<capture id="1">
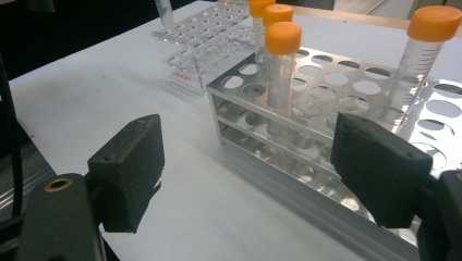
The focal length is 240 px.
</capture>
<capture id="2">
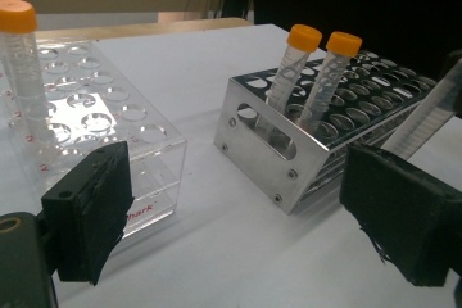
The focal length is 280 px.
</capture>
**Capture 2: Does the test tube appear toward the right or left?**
right

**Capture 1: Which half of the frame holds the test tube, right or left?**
right

